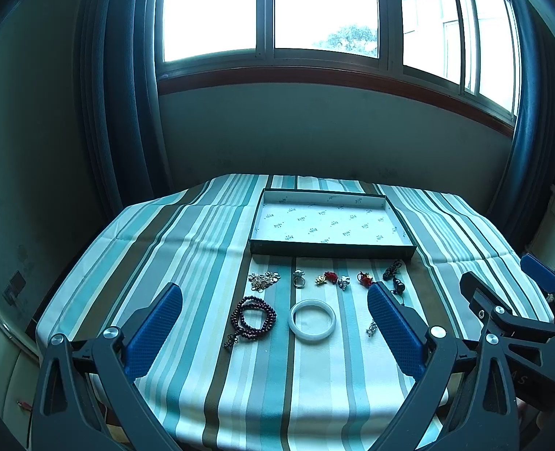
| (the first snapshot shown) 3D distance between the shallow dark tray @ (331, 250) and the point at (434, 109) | 92 cm. |
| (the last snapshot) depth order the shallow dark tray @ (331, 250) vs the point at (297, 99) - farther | The point at (297, 99). |
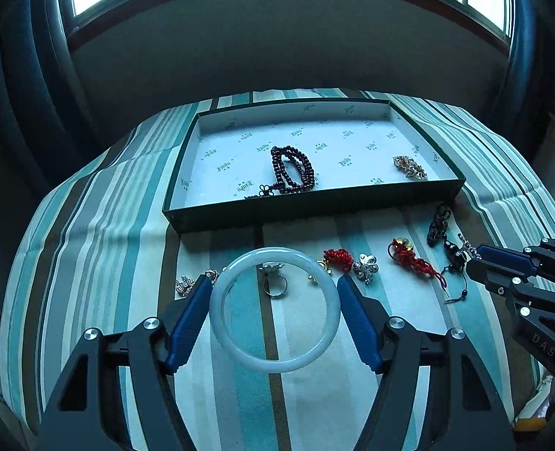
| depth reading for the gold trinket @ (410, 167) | 24 cm. |
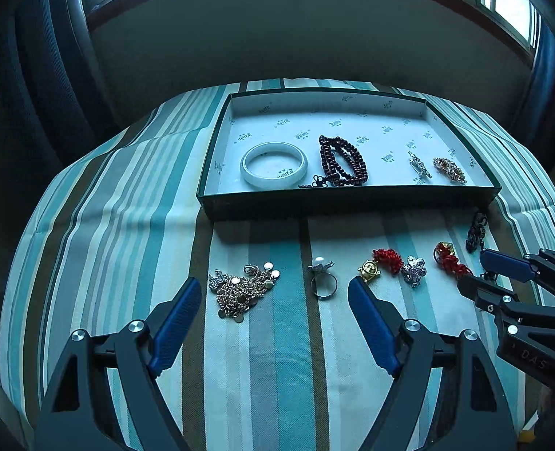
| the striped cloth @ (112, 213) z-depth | 21 cm. |
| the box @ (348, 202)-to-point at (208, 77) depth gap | 42 cm. |
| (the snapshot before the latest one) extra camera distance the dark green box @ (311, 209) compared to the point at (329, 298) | 9 cm. |
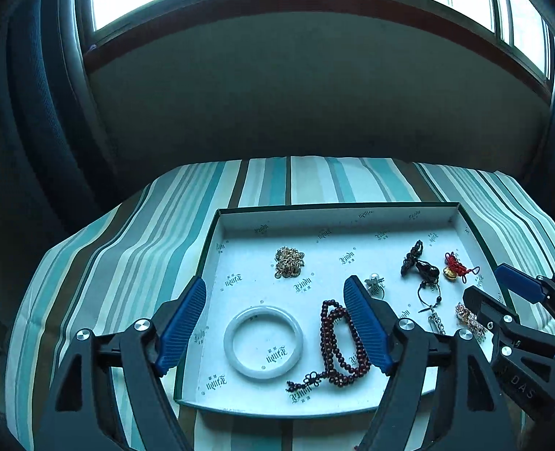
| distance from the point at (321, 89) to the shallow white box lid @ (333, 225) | 45 cm. |
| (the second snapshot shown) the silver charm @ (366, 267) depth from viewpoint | 17 cm. |
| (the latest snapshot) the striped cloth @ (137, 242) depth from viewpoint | 30 cm. |
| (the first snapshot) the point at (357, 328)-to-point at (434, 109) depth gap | 46 cm. |
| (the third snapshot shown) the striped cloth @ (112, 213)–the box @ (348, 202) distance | 25 cm. |
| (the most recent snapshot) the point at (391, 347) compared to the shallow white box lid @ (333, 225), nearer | The point at (391, 347). |
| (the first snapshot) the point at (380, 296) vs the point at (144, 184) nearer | The point at (380, 296). |
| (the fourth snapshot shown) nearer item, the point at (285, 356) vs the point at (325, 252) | The point at (285, 356). |
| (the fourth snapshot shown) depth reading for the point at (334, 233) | 27 cm. |
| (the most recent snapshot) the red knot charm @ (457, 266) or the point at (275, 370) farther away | The red knot charm @ (457, 266). |
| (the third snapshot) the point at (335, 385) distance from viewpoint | 12 cm. |
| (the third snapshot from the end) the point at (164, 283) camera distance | 18 cm. |
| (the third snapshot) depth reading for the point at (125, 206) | 21 cm. |
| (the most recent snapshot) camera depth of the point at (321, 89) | 52 cm. |
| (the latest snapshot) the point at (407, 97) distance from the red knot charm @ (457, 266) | 56 cm. |
